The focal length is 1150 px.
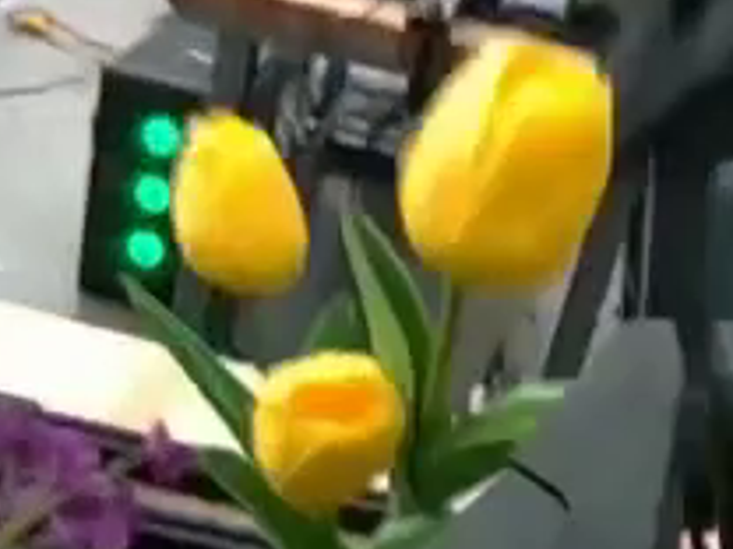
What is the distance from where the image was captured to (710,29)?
0.311m

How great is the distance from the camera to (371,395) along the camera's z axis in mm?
268

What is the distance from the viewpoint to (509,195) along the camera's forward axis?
270 millimetres

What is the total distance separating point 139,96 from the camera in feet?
7.025

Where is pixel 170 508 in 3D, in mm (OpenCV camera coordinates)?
(-97, 121, 638)

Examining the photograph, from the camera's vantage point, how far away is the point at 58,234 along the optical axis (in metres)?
2.541

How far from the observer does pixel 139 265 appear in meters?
2.293

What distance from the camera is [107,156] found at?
2.217 m

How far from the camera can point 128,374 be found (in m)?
0.747

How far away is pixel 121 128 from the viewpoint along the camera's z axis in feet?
7.158

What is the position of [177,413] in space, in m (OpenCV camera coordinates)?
(-0.107, 0.081, 0.722)

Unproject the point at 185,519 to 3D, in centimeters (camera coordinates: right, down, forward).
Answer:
(-8.9, 12.5, 63.3)
